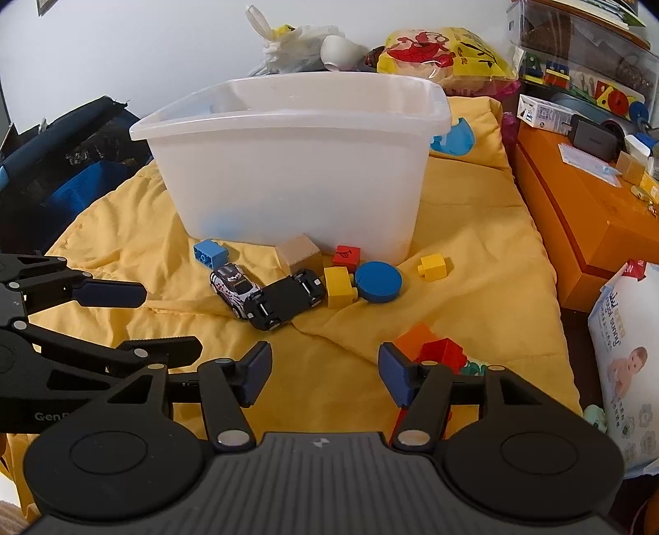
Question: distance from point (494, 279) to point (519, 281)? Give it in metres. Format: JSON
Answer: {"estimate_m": 0.025}

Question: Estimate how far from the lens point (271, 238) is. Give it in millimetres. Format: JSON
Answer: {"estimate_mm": 280}

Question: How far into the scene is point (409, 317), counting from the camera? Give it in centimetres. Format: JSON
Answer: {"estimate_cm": 22.0}

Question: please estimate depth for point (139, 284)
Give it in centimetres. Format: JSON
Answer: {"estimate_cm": 19.0}

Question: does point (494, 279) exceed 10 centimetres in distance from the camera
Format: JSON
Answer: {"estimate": true}

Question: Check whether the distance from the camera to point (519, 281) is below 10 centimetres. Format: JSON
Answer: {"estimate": false}

